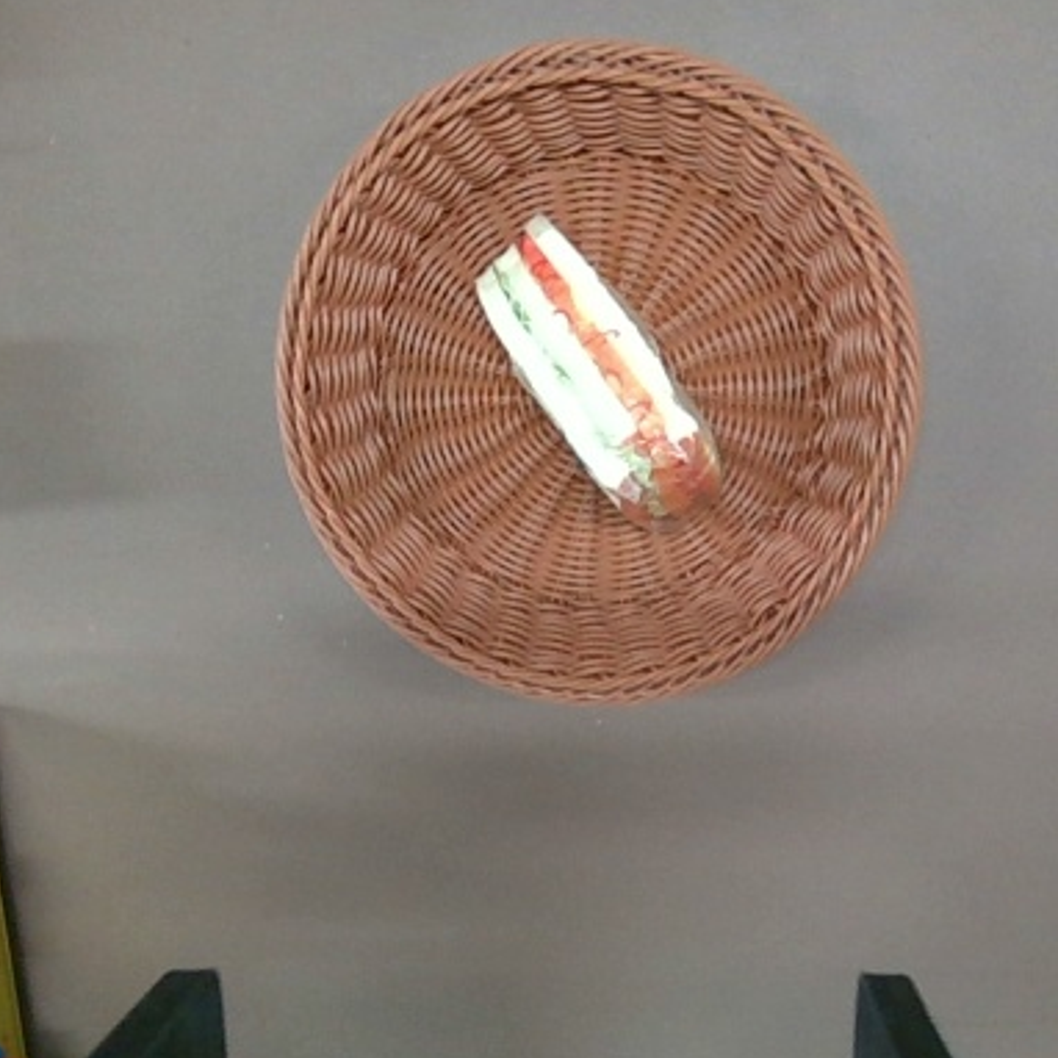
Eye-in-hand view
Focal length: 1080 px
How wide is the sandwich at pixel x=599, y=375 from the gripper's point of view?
Approx. 5.3cm.
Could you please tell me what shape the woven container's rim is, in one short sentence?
The rim of the woven container is round.
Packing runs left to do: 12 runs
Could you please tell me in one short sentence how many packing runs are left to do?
There are 12 packing runs left to do.
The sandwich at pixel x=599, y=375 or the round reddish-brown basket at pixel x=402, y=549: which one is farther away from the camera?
The round reddish-brown basket.
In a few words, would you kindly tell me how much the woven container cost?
Sorry, the photo can't show that.
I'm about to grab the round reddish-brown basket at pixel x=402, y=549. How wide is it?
Approx. 29.4cm.
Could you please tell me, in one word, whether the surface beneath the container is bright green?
Gray.
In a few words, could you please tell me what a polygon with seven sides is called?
It's called a heptagon.
